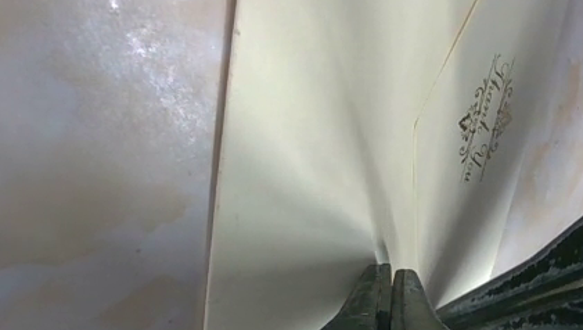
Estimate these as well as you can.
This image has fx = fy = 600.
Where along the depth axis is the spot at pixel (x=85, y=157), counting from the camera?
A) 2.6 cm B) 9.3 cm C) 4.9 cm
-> B) 9.3 cm
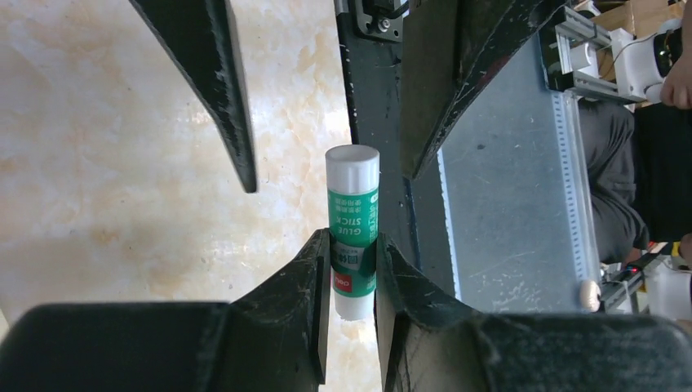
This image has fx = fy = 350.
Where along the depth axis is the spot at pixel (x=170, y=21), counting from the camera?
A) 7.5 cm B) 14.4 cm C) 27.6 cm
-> A) 7.5 cm
